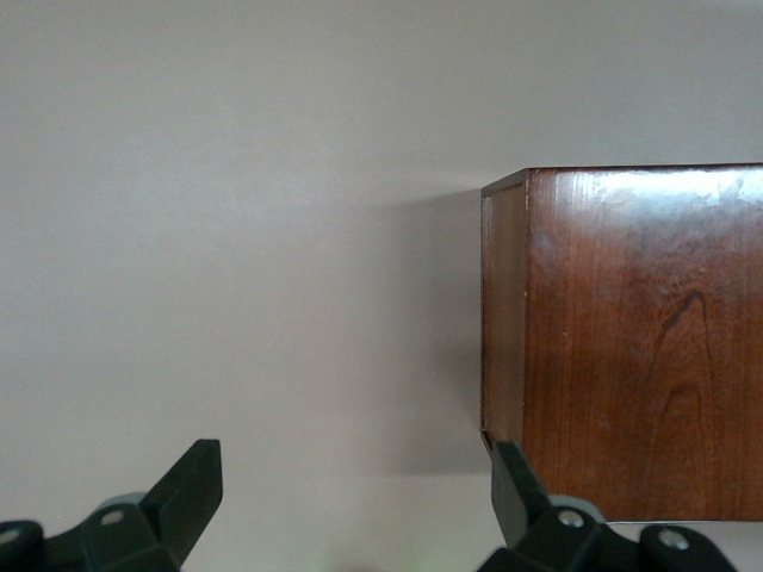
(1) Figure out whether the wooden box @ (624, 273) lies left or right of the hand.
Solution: Right
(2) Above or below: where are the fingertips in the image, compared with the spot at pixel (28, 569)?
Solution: Above
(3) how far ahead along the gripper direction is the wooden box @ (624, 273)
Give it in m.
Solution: 0.261 m
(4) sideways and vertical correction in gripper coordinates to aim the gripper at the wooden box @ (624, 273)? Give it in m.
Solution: Right 0.228 m; up 0.056 m
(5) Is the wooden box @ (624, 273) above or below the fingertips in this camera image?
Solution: Above
